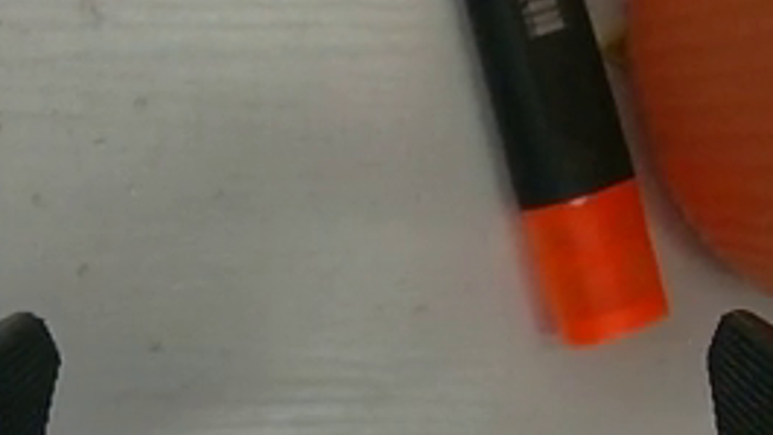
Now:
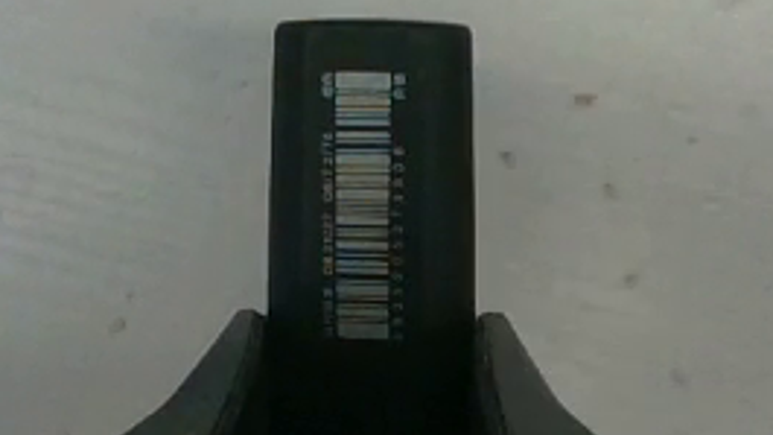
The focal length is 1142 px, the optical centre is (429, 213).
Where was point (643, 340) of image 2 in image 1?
[109, 318]
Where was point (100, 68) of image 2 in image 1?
out of view
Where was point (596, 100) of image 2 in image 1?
[0, 127]
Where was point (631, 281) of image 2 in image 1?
[82, 271]
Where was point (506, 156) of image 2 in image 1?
out of view
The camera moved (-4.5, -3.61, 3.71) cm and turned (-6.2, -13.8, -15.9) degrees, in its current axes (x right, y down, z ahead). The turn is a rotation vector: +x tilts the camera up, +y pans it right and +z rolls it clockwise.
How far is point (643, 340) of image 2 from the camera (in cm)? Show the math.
Match in image 1: (109, 318)
Lens distortion: small
Without the rotation = (109, 318) rotated by (6.2, 13.8, 15.9) degrees = (390, 143)
Parallax in x = 390 − 643 = -253 px
Pixels from centre = 390 − 429 = -39 px
Depth = (focal length × move right − pixels from centre × move ahead) / parallax = (1142 × (-4.5) − (-39) × 3.71) / (-253) = (-5139 − (-144.69)) / (-253) = -4994.31 / (-253) = 19.7 cm
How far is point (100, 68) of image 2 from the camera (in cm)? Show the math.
Match in image 1: out of view, so can't triangulate
Depth ≈ 17.8 cm
